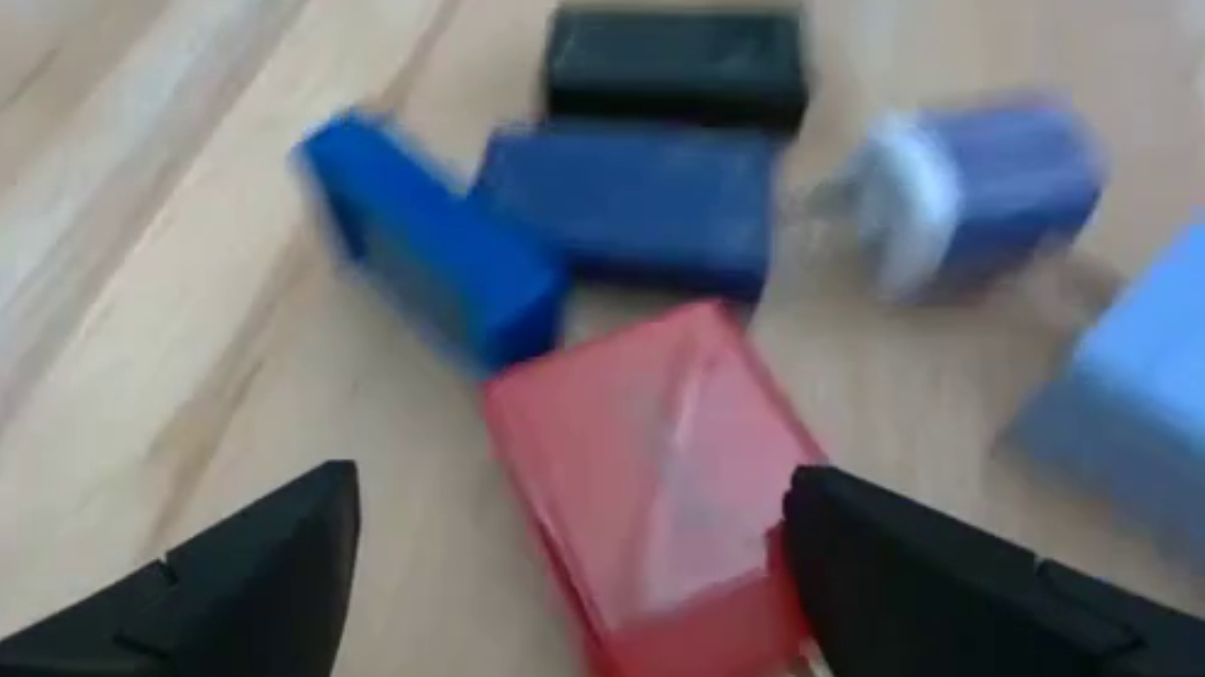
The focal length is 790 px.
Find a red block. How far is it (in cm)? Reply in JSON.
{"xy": [663, 499], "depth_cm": 11.4}
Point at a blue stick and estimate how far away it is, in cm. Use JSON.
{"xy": [428, 238], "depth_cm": 13.7}
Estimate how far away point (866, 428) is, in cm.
14.4
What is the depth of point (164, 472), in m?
0.16
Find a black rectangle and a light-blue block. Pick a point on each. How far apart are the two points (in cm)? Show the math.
Black rectangle: pixel (675, 59), depth ≈ 18.1 cm
Light-blue block: pixel (1162, 402), depth ≈ 11.3 cm
Offset across the image ≈ 9.2 cm
Depth offset = 18.1 − 11.3 = 6.8 cm
Total distance = √(offset across the image² + depth offset²) = √(9.2² + 6.8²) = 11.4 cm
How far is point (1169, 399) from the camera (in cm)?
11.2
